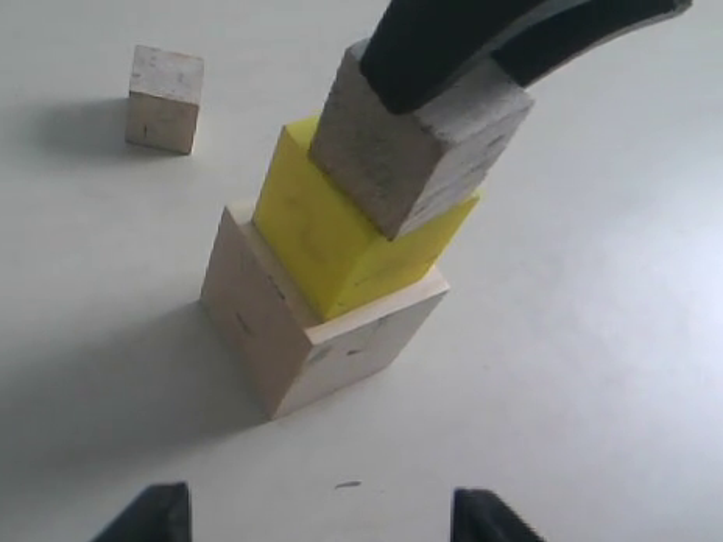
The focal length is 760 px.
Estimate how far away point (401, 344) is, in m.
0.393
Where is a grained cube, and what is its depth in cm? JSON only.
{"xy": [405, 167], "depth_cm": 25.6}
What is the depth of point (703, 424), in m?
0.461
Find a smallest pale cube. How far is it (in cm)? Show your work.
Location: (165, 78)
Edge pixels: (157, 146), (170, 52)
Size in pixels = √((170 - 157)² + (146 - 52)²) = 95 px
Actual size ≈ 5.3 cm
Depth = focal length · actual size / size in pixels = 760 · 5.3 / 95 = 42.4 cm
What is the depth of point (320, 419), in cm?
39.1
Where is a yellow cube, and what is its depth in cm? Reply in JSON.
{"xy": [343, 263], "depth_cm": 29.6}
